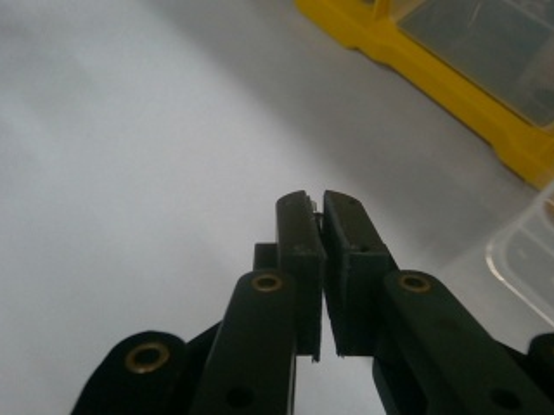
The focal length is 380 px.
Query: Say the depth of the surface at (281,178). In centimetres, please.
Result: 21.2 centimetres
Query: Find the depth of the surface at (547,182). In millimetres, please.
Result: 179 millimetres
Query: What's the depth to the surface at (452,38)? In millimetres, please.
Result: 197 millimetres
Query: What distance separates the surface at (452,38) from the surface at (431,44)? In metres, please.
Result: 0.012 metres
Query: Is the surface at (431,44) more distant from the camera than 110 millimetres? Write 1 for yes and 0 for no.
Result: 1
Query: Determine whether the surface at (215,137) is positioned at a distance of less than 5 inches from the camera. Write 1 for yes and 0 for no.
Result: 0
